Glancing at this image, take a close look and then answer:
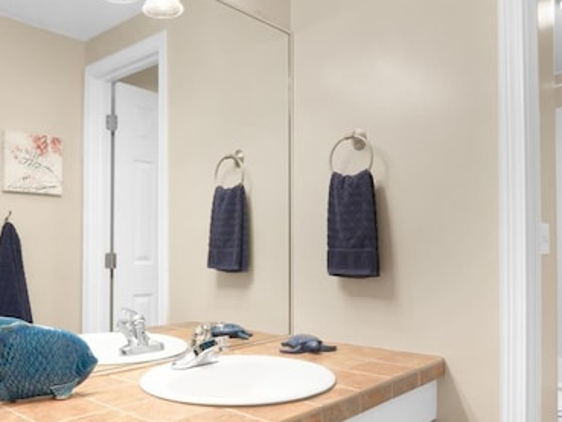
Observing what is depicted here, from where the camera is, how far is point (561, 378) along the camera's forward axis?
11.8 ft

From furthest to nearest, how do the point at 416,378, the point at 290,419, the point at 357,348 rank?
the point at 357,348
the point at 416,378
the point at 290,419

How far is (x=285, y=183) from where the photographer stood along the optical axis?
2072 millimetres

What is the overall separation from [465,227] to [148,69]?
1.07 metres

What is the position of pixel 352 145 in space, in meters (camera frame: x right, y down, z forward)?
(0.25, -0.23, 1.92)

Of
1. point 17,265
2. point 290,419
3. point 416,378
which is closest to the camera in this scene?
point 290,419

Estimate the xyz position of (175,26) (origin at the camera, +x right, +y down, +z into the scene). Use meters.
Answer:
(-0.34, -0.59, 1.74)

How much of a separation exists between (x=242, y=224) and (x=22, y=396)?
1026 millimetres

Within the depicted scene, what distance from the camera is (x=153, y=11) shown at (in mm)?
1662

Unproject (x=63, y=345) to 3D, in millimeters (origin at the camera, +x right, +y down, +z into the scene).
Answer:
(-477, 293, 1133)

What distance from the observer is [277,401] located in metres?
1.15

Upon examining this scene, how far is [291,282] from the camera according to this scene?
2.05 m

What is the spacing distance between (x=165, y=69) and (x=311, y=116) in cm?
60

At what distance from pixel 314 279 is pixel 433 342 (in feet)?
1.61

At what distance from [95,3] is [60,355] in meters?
0.94

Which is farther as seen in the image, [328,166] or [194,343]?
[328,166]

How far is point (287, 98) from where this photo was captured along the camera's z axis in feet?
6.91

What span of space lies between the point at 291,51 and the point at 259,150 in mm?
426

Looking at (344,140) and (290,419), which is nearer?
(290,419)

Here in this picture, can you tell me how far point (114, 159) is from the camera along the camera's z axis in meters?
1.50

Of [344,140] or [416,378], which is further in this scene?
[344,140]

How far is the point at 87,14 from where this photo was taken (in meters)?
1.44

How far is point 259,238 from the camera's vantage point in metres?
2.02
